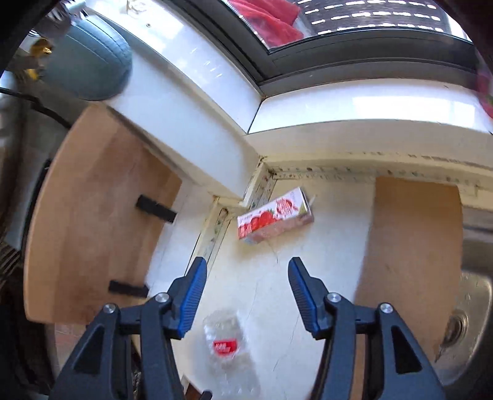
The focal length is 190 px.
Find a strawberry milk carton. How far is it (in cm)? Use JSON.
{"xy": [288, 211], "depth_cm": 30.3}
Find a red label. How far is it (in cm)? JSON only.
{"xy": [223, 347], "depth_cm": 28.2}
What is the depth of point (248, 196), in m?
0.374
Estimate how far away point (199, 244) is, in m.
0.406
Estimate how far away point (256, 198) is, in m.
0.384
